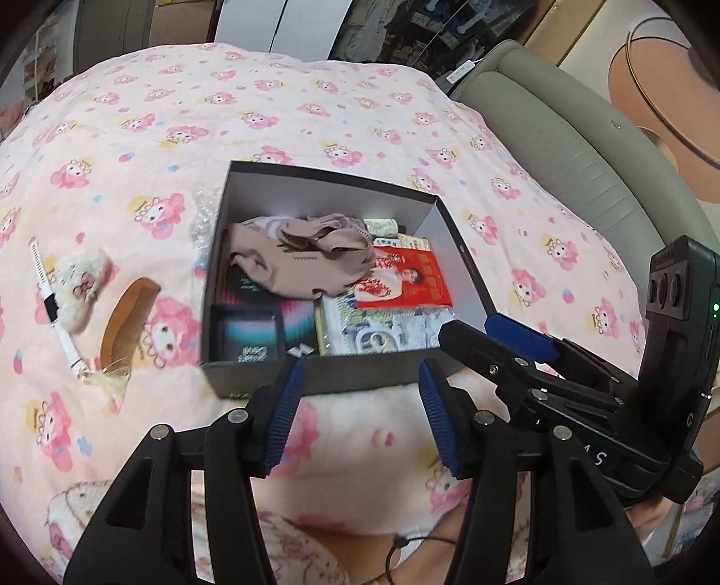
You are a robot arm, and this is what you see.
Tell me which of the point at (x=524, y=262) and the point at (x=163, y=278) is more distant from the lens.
the point at (x=524, y=262)
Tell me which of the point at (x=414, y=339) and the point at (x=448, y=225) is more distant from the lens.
the point at (x=448, y=225)
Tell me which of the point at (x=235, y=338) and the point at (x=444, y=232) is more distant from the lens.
the point at (x=444, y=232)
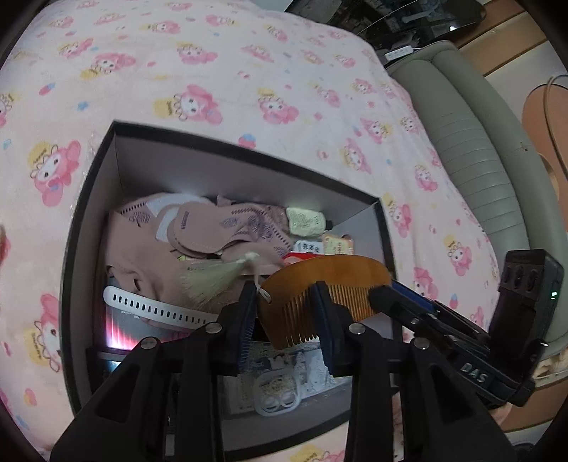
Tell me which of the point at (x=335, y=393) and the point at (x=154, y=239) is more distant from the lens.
the point at (x=335, y=393)
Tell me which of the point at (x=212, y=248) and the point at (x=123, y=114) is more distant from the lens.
the point at (x=123, y=114)
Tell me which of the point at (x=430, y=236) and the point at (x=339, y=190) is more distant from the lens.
the point at (x=430, y=236)
